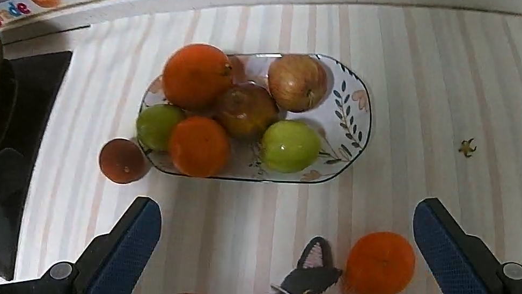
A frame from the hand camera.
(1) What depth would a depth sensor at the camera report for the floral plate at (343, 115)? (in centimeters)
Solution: 38
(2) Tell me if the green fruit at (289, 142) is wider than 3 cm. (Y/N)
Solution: Y
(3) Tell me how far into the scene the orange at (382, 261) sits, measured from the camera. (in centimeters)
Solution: 26
